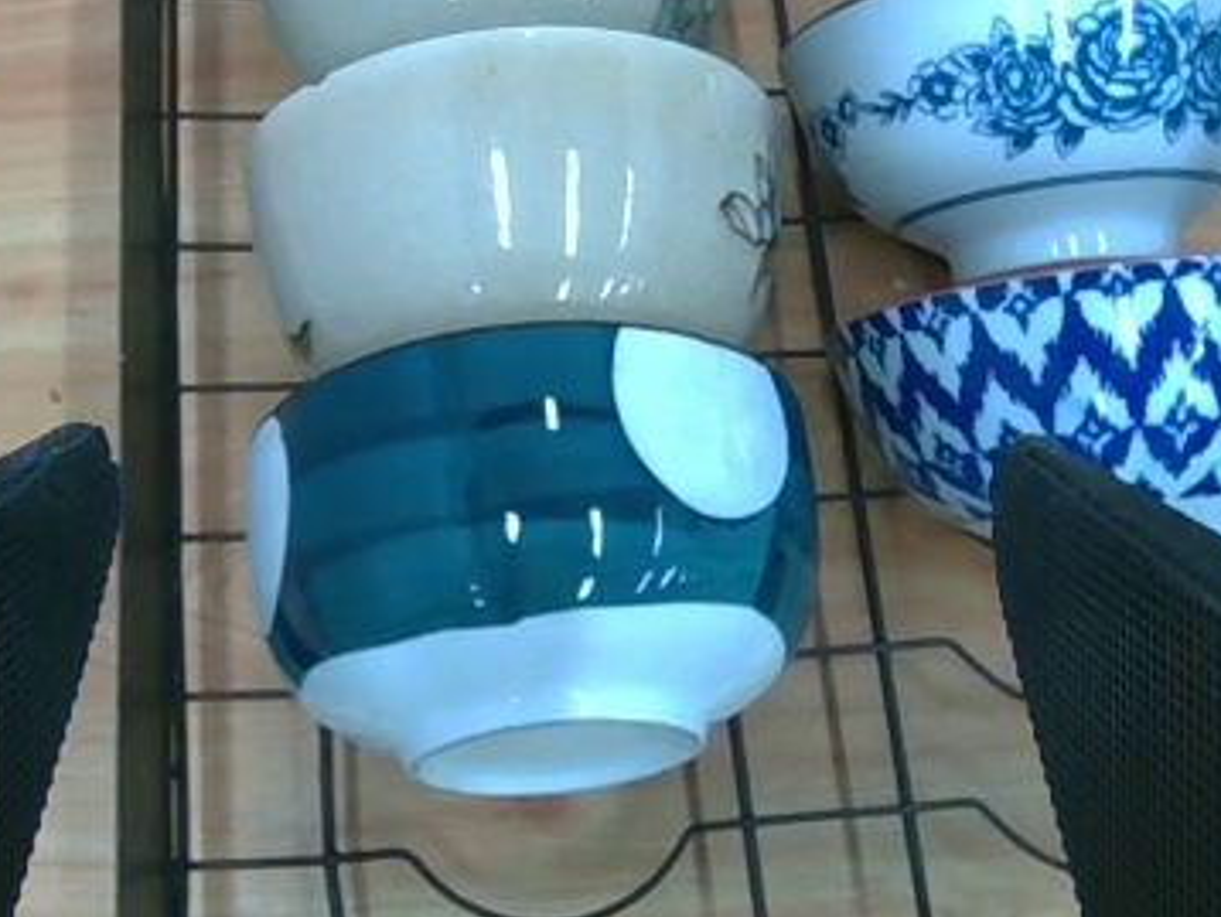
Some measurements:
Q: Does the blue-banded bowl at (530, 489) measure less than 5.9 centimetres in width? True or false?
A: False
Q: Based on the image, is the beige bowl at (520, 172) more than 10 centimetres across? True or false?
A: False
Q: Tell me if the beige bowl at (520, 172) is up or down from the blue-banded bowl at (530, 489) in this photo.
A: Up
